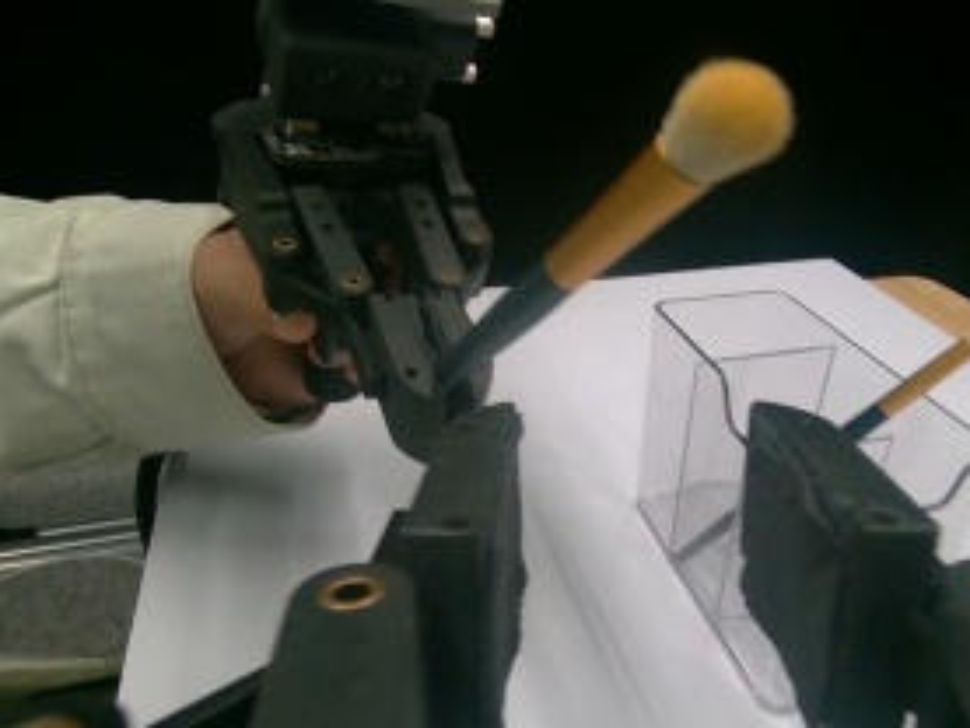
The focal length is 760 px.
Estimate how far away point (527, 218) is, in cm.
108.3
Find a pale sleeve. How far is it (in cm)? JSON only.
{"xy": [19, 348], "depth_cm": 27.3}
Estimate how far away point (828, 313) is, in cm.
56.1
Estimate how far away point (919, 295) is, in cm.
64.8
